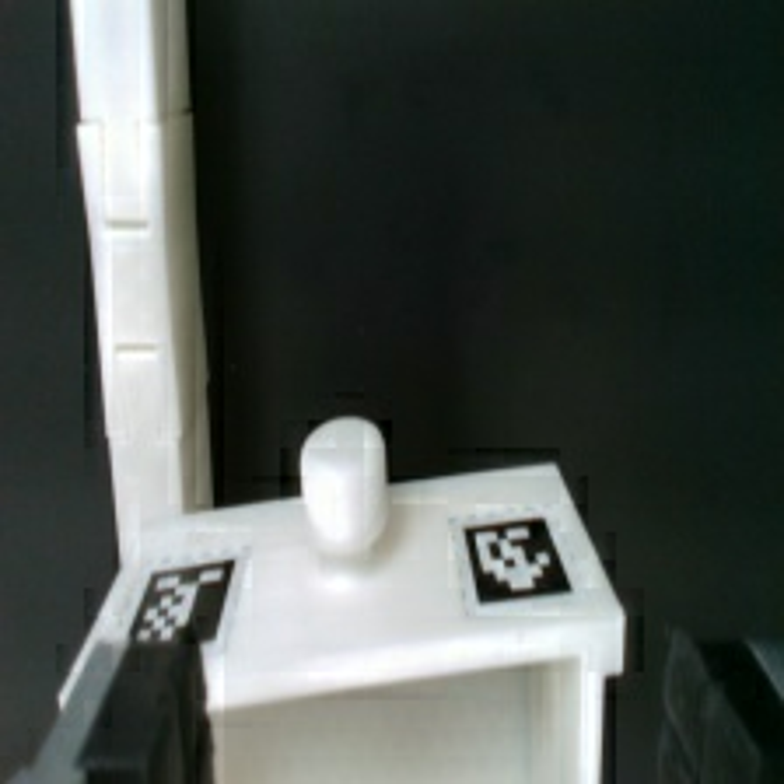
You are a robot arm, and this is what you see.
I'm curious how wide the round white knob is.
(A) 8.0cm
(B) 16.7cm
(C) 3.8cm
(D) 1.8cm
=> D
